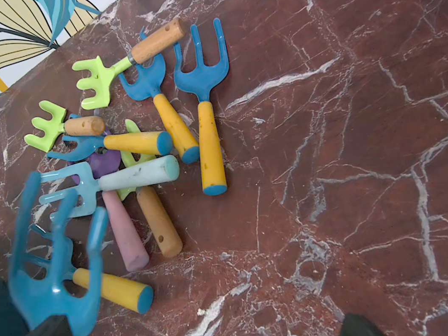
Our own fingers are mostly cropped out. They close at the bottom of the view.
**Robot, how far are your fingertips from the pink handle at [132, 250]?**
224 millimeters.

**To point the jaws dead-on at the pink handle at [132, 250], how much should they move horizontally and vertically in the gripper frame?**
77 millimeters left / 123 millimeters down.

